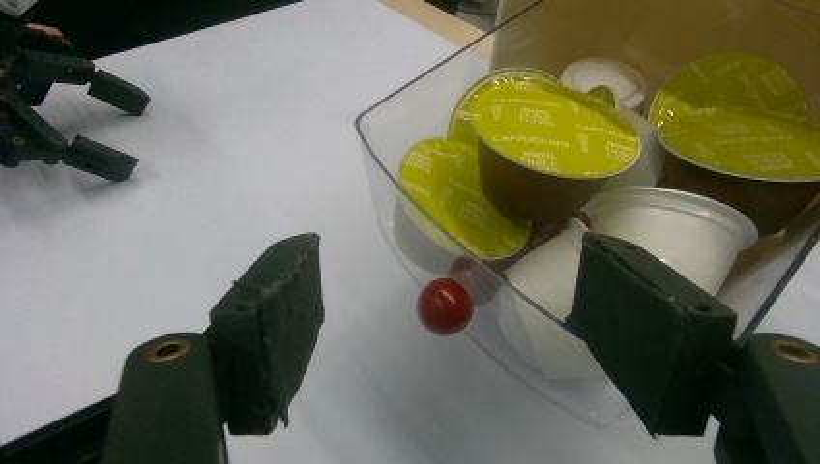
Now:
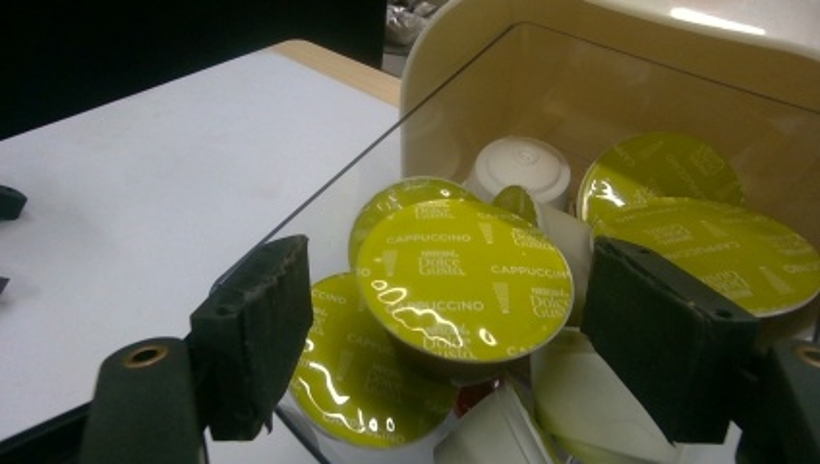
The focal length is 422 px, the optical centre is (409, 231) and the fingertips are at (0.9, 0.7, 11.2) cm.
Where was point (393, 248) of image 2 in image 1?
[499, 104]
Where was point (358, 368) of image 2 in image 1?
[455, 200]
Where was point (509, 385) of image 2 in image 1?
[575, 223]
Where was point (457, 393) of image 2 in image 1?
[529, 233]
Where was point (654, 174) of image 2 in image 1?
[725, 91]
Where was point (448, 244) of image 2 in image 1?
[543, 107]
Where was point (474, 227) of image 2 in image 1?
[564, 100]
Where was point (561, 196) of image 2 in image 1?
[636, 107]
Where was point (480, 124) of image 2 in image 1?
[568, 47]
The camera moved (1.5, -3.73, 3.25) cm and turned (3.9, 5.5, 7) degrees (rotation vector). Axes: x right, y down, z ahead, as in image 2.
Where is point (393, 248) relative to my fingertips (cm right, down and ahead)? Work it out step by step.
Match in image 1: (499, 104)
Lens distortion: small
Corrected for the turn = (499, 104) rotated by (-3.9, -5.5, -7) degrees = (442, 129)
Parallax in y = 129 - 248 = -119 px
Pixels from centre = 129 - 231 = -102 px
Depth = (focal length × move down - pixels from centre × move ahead) / parallax = (422 × (-3.73) - (-102) × 3.25) / (-119) = (-1574.06 - (-331.5)) / (-119) = -1242.56 / (-119) = 10.4 cm
Right of the camera = (x - centre x) × depth / focal length = (393 - 409) × 10.4 / 422 = -0.4 cm
Down from the camera = (y - centre y) × depth / focal length = (248 - 231) × 10.4 / 422 = 0.4 cm
Offset = (right, down, depth) - fingertips = (-0.4, 0.4, 10.4) - (0.9, 0.7, 11.2) = (-1.3, -0.3, -0.8) cm
Between the fingers? yes
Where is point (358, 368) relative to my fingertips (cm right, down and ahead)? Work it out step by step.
Match in image 1: (455, 200)
Lens distortion: small
Corrected for the turn = (455, 200) rotated by (-3.9, -5.5, -7) degrees = (412, 226)
Parallax in y = 226 - 368 = -142 px
Pixels from centre = 226 - 231 = -5 px
Depth = (focal length × move down - pixels from centre × move ahead) / parallax = (422 × (-3.73) - (-5) × 3.25) / (-142) = (-1574.06 - (-16.25)) / (-142) = -1557.81 / (-142) = 11.0 cm
Right of the camera = (x - centre x) × depth / focal length = (358 - 409) × 11.0 / 422 = -1.3 cm
Down from the camera = (y - centre y) × depth / focal length = (368 - 231) × 11.0 / 422 = 3.6 cm
Offset = (right, down, depth) - fingertips = (-1.3, 3.6, 11.0) - (0.9, 0.7, 11.2) = (-2.2, 2.9, -0.2) cm
Between the fingers? no
